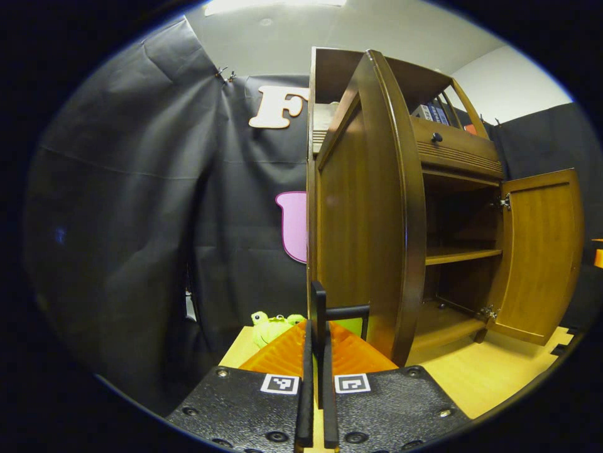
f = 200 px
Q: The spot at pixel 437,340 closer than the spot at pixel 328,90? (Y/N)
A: Y.
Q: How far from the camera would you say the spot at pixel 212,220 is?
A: Close to 671 mm.
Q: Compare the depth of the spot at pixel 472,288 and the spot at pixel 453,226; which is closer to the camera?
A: The spot at pixel 472,288 is nearer.
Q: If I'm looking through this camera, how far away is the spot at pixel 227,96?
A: It's about 744 mm away.
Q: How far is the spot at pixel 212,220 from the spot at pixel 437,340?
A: I get 854 mm.
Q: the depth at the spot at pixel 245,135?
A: Roughly 750 mm.
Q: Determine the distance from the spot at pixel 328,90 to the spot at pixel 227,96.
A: They're about 491 mm apart.
